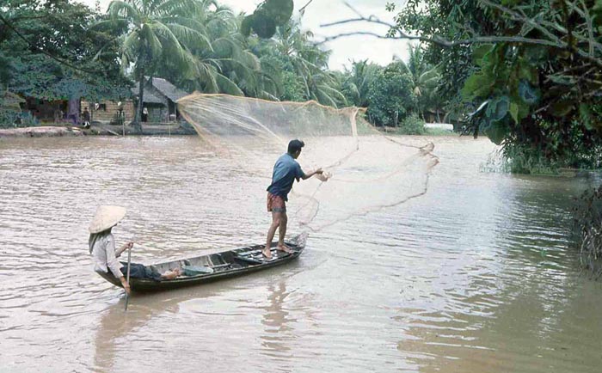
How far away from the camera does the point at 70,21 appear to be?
24750 mm

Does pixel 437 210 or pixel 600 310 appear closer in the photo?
pixel 600 310

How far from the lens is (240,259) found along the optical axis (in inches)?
301

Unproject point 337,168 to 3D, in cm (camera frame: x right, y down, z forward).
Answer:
(47, -22, 834)

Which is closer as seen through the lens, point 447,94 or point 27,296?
point 27,296

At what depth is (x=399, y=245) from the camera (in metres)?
9.41

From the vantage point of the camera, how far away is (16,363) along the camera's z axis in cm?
485

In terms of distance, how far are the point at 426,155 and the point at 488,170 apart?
41.9 feet

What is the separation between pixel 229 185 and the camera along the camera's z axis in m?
15.8

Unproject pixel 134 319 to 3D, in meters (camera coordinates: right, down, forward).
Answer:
(-1.50, 1.20, 5.91)

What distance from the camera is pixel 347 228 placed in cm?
1062

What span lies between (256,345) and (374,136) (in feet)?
12.9

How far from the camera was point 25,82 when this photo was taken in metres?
30.1

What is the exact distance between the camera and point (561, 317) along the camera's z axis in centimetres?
628

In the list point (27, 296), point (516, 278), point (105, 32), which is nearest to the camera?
point (27, 296)

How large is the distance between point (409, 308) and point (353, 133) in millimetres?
2747

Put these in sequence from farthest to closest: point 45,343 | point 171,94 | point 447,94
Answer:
1. point 171,94
2. point 447,94
3. point 45,343

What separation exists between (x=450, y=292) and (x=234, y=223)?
15.5ft

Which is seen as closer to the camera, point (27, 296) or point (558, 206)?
point (27, 296)

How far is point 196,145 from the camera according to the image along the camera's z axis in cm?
2909

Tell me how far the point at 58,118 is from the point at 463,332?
33.1 metres

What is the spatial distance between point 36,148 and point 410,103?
1078 inches

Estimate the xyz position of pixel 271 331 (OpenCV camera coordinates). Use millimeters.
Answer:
(-259, 1265, 5715)
